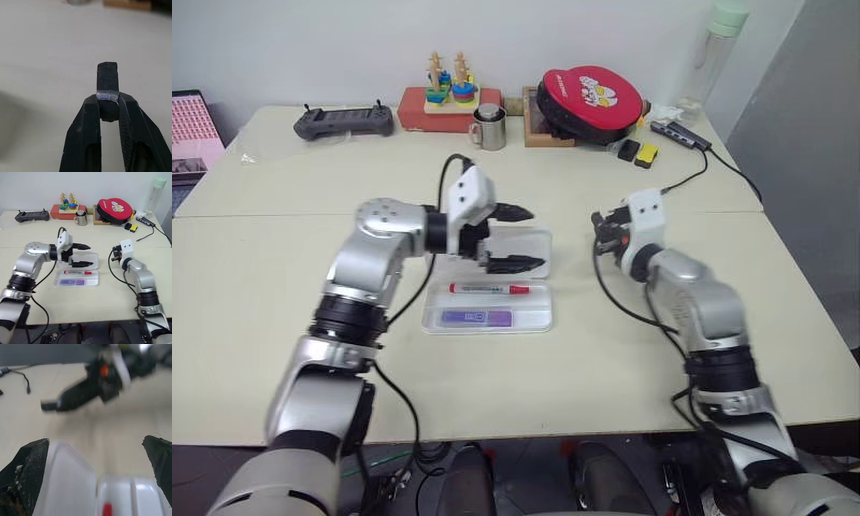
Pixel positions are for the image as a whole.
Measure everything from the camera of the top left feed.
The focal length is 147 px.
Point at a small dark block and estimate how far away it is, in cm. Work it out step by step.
Location: (107, 82)
Endpoints: (97, 76), (117, 76)
Size in pixels = 117 - 97 = 20 px
Physical size: about 1.4 cm
Depth = focal length * physical size / size in pixels = 147 * 1.4 / 20 = 10.3 cm
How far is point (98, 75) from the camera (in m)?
0.103
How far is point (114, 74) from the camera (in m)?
0.103
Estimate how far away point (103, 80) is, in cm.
9.9
